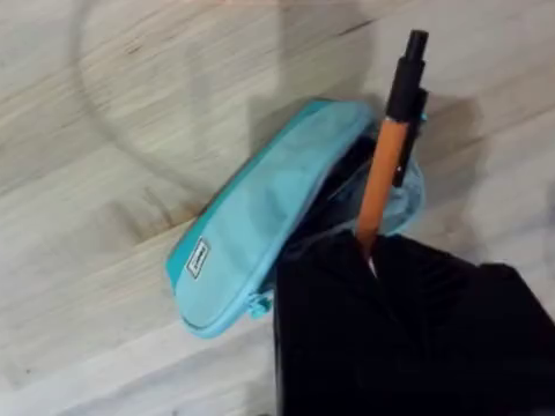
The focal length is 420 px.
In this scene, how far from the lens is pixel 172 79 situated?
338 millimetres

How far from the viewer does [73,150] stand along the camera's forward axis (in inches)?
13.81

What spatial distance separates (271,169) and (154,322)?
219mm

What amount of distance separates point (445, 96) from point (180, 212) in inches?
9.92

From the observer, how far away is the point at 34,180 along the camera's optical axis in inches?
14.06

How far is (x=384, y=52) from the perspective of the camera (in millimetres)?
345

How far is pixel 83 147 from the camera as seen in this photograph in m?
0.351

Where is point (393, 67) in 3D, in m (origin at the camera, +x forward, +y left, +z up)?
(0.350, -0.096, 0.116)

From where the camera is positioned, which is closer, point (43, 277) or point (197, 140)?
point (197, 140)

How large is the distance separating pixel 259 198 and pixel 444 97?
187 mm

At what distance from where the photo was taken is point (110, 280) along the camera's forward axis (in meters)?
0.399

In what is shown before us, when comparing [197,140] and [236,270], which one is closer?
[236,270]

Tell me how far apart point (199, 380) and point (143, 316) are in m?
0.101

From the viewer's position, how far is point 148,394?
1.491ft

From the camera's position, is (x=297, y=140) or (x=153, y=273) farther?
(x=153, y=273)

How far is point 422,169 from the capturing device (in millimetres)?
387

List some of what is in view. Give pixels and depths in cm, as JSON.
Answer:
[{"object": "bag", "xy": [248, 231], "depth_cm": 31.2}, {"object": "orange pen", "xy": [385, 156], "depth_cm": 18.3}]

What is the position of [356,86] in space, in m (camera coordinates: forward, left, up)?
(0.353, -0.066, 0.101)
